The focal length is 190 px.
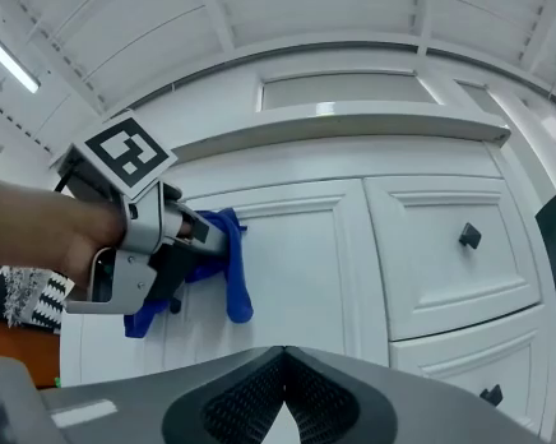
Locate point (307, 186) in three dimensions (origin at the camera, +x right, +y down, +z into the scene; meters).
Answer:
(0.043, -0.052, 0.281)

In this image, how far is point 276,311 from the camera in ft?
0.697

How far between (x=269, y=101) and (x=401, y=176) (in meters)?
1.653

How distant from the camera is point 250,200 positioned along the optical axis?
0.289 metres

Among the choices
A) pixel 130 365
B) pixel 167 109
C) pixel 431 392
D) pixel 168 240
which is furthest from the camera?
pixel 167 109

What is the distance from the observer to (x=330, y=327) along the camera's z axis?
192 mm

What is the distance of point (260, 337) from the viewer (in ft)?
0.661

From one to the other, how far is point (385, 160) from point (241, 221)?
244 millimetres

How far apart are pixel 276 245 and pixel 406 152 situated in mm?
264

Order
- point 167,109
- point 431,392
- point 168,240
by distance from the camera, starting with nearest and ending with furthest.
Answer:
point 431,392
point 168,240
point 167,109

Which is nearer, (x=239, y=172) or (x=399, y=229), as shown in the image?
(x=399, y=229)

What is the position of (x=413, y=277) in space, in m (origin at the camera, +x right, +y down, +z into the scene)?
(0.164, 0.063, 0.195)

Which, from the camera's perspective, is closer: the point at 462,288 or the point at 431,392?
the point at 431,392

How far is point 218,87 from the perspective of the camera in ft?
5.204

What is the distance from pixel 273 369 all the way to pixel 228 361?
23 mm

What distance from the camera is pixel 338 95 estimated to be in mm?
1443

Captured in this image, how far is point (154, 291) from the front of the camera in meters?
0.168

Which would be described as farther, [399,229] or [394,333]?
[399,229]

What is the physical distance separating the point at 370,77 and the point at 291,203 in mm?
2035

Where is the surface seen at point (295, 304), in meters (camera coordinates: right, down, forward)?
(0.020, 0.097, 0.213)

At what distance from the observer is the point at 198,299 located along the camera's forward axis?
0.775 feet

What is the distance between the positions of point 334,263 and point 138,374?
0.329 meters

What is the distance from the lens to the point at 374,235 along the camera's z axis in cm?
23.0
